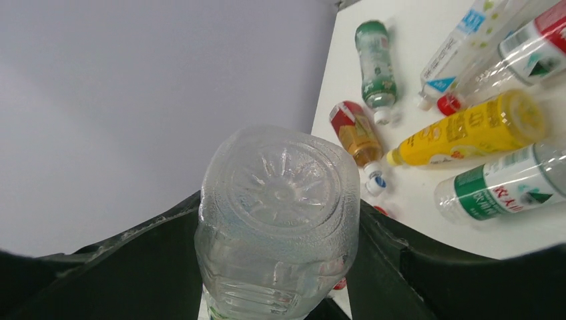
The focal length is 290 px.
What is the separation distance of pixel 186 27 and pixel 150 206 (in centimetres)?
46.0

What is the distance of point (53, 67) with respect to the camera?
614 millimetres

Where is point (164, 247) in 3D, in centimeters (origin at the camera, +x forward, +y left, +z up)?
(8.2, 3.3, -2.6)

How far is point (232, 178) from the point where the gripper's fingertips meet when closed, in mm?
42

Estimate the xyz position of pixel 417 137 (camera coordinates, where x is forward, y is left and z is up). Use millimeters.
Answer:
(428, -204, 31)

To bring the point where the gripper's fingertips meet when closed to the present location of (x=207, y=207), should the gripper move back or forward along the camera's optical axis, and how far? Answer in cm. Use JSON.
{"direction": "back", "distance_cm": 4.1}

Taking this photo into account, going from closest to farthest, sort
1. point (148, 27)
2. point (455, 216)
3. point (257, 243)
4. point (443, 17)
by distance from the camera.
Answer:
point (257, 243), point (455, 216), point (443, 17), point (148, 27)

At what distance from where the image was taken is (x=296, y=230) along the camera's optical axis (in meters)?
0.10

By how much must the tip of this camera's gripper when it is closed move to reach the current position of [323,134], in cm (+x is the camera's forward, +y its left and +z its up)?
(62.6, -11.7, 8.3)

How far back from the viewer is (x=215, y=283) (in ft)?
0.37

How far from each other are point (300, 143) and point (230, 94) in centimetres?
68.7

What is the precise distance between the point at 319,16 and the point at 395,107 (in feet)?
1.41

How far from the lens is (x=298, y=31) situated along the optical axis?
32.05 inches

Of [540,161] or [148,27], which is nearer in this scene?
[540,161]

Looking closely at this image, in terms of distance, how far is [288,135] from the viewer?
121mm

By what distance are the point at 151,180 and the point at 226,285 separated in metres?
0.69

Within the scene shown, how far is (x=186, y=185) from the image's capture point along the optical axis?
769 mm

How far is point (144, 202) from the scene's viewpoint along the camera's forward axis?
0.74 m

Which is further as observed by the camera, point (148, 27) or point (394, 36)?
point (148, 27)

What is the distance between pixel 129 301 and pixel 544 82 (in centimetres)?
46.0

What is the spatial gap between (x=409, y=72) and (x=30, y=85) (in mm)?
776

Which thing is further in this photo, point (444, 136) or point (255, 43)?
point (255, 43)

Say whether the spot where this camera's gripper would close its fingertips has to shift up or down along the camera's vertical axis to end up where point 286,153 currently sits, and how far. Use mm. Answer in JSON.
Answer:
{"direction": "up", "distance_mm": 20}

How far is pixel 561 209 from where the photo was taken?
1.014 feet

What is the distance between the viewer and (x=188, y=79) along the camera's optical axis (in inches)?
28.50

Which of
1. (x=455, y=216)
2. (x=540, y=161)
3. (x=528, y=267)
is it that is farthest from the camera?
(x=455, y=216)

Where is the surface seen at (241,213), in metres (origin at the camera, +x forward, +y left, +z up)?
(0.105, 0.014, -0.020)
